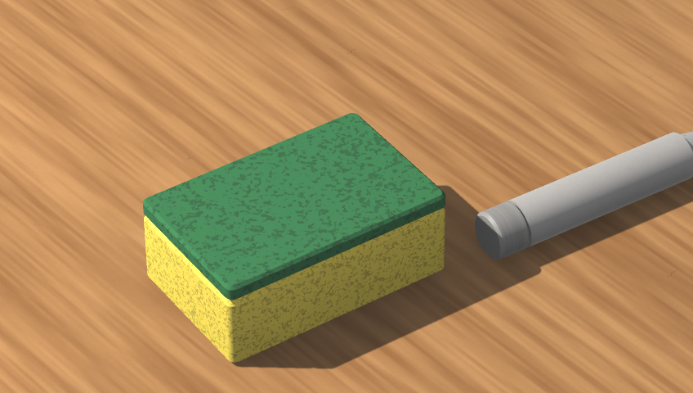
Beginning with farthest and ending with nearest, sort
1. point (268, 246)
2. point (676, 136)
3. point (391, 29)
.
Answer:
1. point (391, 29)
2. point (676, 136)
3. point (268, 246)

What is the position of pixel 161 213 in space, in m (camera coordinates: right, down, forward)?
(-0.061, 0.006, 0.971)

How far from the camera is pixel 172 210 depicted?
0.972m

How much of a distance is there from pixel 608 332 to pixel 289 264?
11.0 centimetres

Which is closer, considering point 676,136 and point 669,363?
point 669,363

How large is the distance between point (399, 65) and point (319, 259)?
0.152 m

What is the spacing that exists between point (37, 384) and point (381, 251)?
0.121 meters

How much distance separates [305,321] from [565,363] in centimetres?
8.6

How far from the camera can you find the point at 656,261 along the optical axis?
3.289ft

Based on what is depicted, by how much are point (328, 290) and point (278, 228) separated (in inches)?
1.04

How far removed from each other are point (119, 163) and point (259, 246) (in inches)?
4.21

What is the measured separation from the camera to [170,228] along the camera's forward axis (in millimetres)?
965

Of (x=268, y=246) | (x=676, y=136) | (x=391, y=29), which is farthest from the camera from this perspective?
(x=391, y=29)

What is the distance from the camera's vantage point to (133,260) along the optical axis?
1.005 metres

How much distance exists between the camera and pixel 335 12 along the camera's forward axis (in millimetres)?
1116

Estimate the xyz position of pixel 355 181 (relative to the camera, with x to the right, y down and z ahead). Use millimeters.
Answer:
(3, -5, 983)

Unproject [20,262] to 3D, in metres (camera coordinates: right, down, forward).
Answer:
(-0.111, 0.022, 1.004)

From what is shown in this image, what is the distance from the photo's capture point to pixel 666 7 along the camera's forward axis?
1.117m

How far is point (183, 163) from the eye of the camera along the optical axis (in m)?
1.046

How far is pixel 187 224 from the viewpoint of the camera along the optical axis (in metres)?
0.966

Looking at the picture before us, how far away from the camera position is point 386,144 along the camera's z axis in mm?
998

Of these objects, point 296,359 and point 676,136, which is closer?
point 296,359
